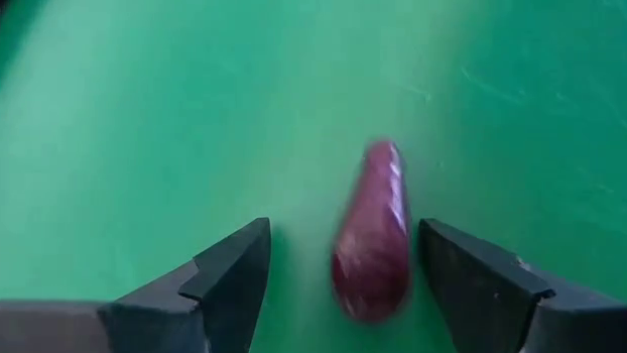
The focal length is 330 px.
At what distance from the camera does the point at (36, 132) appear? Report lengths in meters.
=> 0.133
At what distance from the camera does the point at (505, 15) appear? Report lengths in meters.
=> 0.123
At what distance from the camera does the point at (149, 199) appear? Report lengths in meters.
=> 0.120
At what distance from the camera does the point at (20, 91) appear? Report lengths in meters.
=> 0.140
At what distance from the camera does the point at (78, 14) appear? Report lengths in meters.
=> 0.148
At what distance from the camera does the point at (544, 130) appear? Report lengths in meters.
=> 0.109
